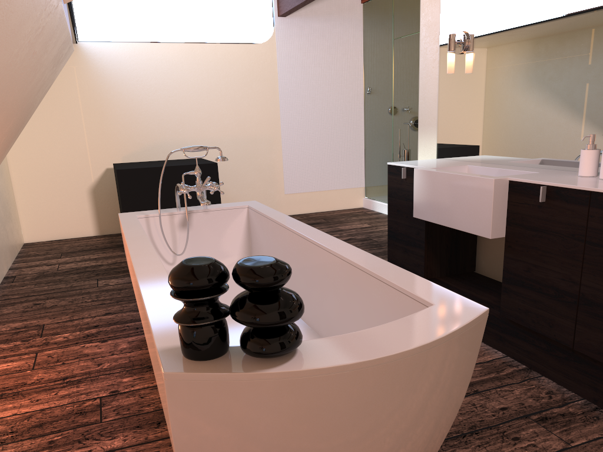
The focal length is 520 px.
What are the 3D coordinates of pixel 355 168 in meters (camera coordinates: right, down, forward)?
(0.67, -0.98, 6.45)

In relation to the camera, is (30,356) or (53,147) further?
(53,147)

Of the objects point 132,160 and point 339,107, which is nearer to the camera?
point 132,160

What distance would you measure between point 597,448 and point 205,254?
205 cm

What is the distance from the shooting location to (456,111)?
3.09 metres

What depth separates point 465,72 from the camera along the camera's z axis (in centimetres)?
298

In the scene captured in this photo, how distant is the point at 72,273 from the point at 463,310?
3.62 meters

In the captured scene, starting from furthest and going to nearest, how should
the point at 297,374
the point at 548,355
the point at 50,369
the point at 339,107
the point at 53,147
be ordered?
the point at 339,107
the point at 53,147
the point at 50,369
the point at 548,355
the point at 297,374

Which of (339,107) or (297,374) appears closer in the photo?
(297,374)

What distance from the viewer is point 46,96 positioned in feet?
16.7

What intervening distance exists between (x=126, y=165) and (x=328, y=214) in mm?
2411

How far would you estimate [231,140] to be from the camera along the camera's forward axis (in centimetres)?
583

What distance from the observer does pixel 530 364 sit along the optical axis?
92.5 inches

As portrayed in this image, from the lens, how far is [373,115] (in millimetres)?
6132

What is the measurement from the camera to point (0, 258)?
4112mm

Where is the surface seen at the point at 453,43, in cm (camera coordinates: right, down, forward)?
(86, -115, 295)

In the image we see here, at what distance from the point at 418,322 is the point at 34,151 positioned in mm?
5010

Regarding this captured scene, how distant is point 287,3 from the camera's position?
5.45 metres

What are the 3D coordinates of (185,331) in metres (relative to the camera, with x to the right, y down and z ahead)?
(-0.24, 0.17, 1.06)

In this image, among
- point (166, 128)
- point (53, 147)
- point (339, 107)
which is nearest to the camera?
point (53, 147)

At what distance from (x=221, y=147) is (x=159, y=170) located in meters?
1.38

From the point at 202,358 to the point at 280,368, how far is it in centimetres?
17

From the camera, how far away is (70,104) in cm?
518
